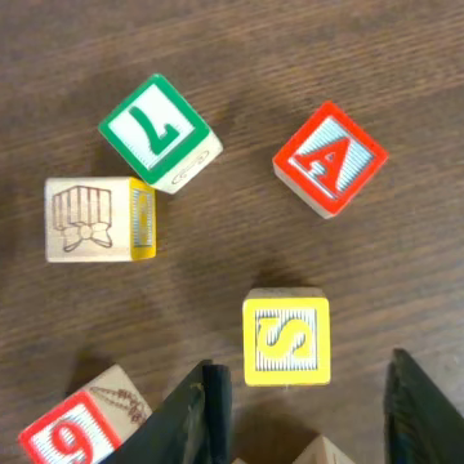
(1) Reading the picture as a north-up map, is the yellow cube at pixel (286, 337) further north than the green-faced cube at pixel (155, 129)?
Solution: no
(2) If the wrist turned the camera away from the green-faced cube at pixel (155, 129), would it be turning left or right?
Solution: right
(3) Supposing the image were spun a quarter turn four times, would the green-faced cube at pixel (155, 129) lie to the left or right of the yellow cube at pixel (286, 337)?
Solution: left
